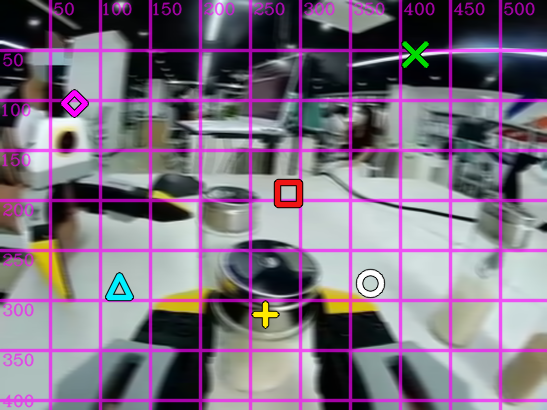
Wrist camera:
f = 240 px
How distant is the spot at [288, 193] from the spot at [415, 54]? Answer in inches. 170.8 inches
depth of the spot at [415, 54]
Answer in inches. 118.4 inches
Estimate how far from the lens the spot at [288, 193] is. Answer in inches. 20.4 inches
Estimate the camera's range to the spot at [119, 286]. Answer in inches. 6.9 inches
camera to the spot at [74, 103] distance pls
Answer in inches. 115.9 inches
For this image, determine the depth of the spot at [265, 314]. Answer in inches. 3.4 inches
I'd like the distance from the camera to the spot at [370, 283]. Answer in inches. 9.3 inches
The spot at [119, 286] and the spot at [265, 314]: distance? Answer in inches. 6.5 inches
